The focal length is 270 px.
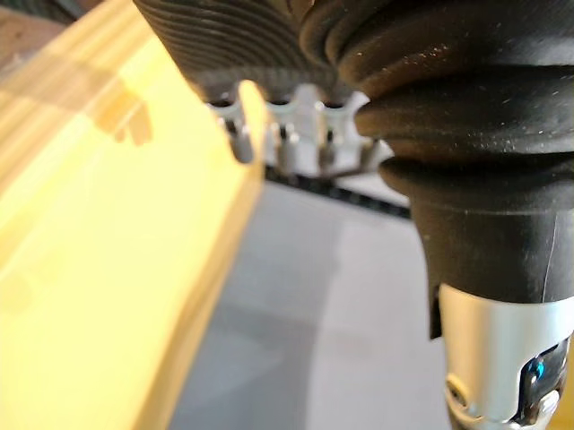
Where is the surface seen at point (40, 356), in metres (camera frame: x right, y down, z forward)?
(-0.124, 0.065, 0.133)

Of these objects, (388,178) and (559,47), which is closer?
(559,47)

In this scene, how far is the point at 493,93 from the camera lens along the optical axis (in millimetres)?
44

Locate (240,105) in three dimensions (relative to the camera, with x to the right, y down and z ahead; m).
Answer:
(-0.024, -0.054, 0.124)

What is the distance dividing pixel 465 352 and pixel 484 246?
0.026 meters

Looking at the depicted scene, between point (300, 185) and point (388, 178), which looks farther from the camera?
point (300, 185)

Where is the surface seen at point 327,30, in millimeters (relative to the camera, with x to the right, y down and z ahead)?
(7, -42, 59)

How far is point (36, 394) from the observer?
0.136m

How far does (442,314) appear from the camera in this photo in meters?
0.067

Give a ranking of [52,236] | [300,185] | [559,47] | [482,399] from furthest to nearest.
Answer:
[300,185] → [52,236] → [482,399] → [559,47]

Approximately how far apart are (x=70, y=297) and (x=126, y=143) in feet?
0.289

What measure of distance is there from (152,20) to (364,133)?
6.7 centimetres

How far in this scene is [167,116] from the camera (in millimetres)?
188

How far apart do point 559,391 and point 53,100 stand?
0.713 feet

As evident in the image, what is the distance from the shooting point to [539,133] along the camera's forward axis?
44 millimetres

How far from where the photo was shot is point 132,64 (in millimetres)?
157

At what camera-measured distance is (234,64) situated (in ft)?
0.288

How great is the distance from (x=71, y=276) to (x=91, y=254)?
15 mm

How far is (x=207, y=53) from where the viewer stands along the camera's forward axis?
0.084 m

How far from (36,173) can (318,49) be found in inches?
5.04

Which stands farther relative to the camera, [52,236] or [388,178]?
[52,236]

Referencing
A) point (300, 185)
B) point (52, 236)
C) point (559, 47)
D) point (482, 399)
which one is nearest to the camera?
point (559, 47)

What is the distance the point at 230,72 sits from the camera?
91 millimetres
